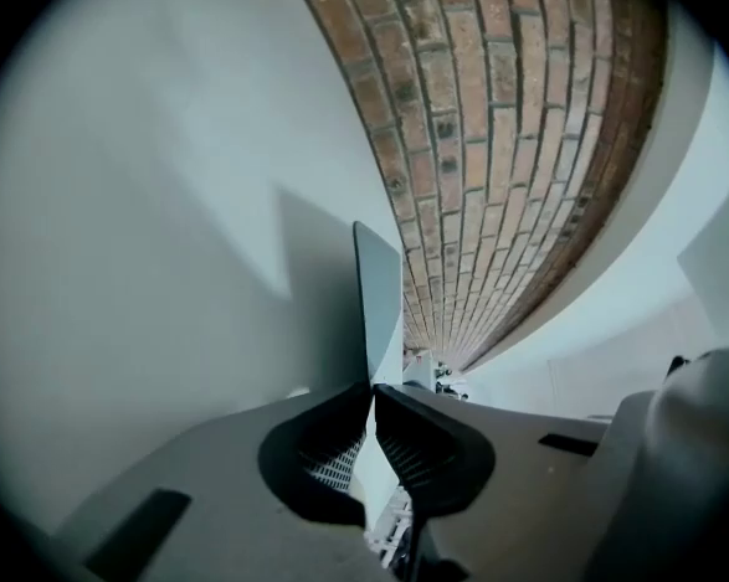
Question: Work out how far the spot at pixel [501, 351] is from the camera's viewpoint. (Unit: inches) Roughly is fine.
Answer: Depth: 57 inches.

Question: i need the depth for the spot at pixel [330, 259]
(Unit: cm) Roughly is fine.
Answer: The depth is 15 centimeters.

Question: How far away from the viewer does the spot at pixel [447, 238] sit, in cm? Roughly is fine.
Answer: 52 centimeters.

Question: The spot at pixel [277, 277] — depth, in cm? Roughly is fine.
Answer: The camera is 9 centimeters from the spot at pixel [277, 277].

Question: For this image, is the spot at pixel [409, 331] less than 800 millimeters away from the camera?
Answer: no

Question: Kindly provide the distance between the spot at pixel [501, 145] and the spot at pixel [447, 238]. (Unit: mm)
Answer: My estimate is 289 millimeters.

